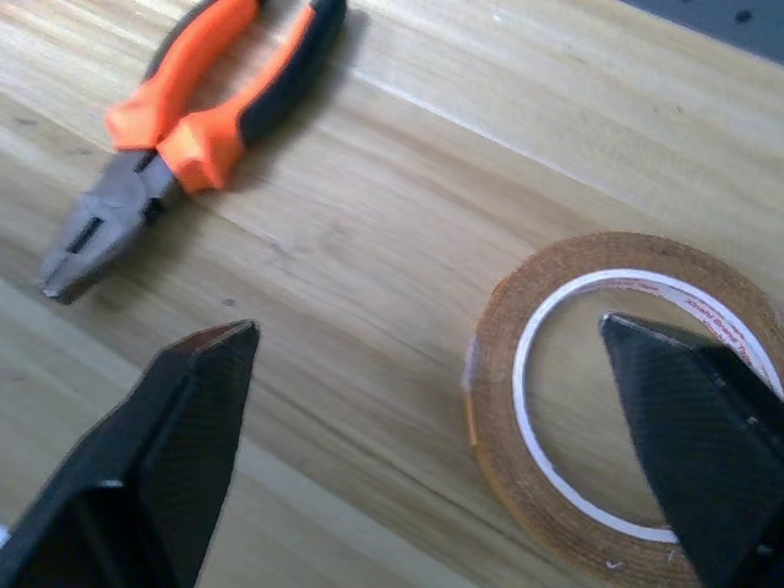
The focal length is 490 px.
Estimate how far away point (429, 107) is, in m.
0.187
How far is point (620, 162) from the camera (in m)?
0.179
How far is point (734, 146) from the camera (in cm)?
18.2
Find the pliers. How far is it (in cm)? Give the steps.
Position in the image: (173, 156)
Edges: (132, 94), (227, 174)
Span in the image = √((227 − 132)² + (174 − 94)²) = 124 px
Real span ≈ 4.4 cm
Depth = focal length × real span / span in the image = 490 × 4.4 / 124 = 17.4 cm
